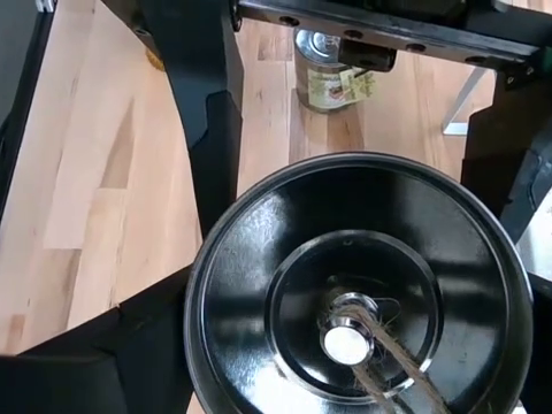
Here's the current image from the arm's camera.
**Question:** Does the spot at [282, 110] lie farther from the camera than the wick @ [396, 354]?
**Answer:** yep

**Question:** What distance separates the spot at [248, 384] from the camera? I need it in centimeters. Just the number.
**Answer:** 8.8

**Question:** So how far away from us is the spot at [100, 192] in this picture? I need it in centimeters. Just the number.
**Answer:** 44.4

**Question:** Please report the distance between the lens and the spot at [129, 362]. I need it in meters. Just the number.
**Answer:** 0.064

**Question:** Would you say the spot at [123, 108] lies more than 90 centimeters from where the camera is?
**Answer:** nope

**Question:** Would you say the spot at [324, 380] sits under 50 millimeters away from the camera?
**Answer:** nope

